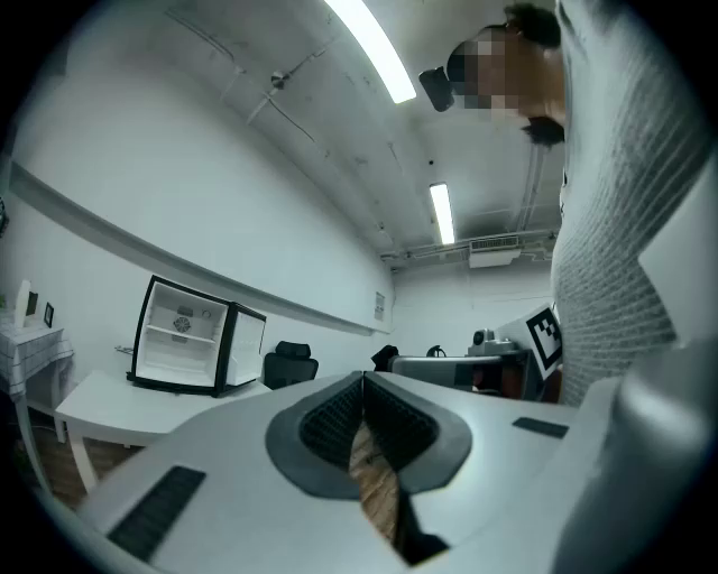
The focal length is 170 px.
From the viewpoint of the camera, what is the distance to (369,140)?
1673 mm

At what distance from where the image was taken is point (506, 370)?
11.3 centimetres

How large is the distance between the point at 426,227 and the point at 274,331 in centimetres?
298.0

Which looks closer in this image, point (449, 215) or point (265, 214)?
point (265, 214)

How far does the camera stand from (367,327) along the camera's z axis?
313.2cm

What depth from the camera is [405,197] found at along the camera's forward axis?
2.433 meters

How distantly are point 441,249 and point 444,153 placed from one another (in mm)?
1950

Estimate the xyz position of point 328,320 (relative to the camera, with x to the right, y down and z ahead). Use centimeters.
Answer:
(-43.6, 46.7, 232.2)

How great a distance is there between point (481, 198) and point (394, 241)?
1727 mm

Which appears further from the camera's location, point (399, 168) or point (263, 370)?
point (399, 168)

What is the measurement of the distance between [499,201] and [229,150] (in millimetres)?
3722

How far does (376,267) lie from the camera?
3462 millimetres

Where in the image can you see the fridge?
[182,335]

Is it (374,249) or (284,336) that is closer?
(284,336)

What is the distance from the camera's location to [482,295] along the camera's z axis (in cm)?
309.1

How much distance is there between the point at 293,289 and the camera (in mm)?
1764

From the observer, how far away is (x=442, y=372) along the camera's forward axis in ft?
0.418

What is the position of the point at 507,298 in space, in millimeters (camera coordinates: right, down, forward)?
(3028, 244, 2806)
